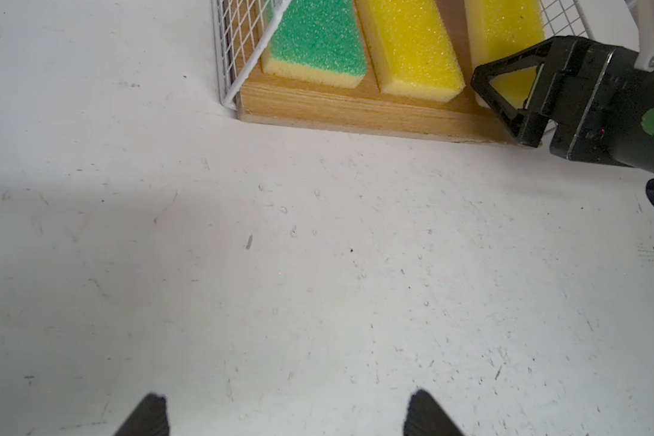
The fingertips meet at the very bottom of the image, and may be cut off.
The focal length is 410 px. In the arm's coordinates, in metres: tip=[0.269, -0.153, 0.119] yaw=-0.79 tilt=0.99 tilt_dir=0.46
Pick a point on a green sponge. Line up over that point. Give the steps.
Green sponge: at (316, 50)
Going straight down, the gripper lands at: (175, 401)
Error right in the picture ≈ 0.059 m
Error up in the picture ≈ 0.182 m
Picture right, in the arm's axes = (cos(yaw), sin(yaw)) = (cos(-0.79), sin(-0.79)) = (0.704, -0.710)
Picture up, in the arm's axes = (-sin(yaw), cos(yaw)) = (0.710, 0.704)
Move = error right × picture right + error up × picture up = 0.059 × (0.704, -0.710) + 0.182 × (0.710, 0.704) = (0.171, 0.086) m
Goal = tip + move = (0.269, -0.153) + (0.171, 0.086) = (0.440, -0.067) m
Distance to move = √(0.171² + 0.086²) = 0.191 m
Lined up already (within 0.02 m)? 0.191 ≥ 0.02, so no
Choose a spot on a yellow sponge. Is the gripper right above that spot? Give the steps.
Yellow sponge: at (413, 55)
Going straight down, the gripper lands at: (175, 401)
Error right in the picture ≈ 0.141 m
Error up in the picture ≈ 0.208 m
Picture right, in the arm's axes = (cos(yaw), sin(yaw)) = (cos(-0.79), sin(-0.79)) = (0.704, -0.710)
Picture up, in the arm's axes = (-sin(yaw), cos(yaw)) = (0.710, 0.704)
Move = error right × picture right + error up × picture up = 0.141 × (0.704, -0.710) + 0.208 × (0.710, 0.704) = (0.247, 0.046) m
Goal = tip + move = (0.269, -0.153) + (0.247, 0.046) = (0.516, -0.107) m
Distance to move = √(0.247² + 0.046²) = 0.251 m
Lined up (within 0.02 m)? 0.251 ≥ 0.02, so no
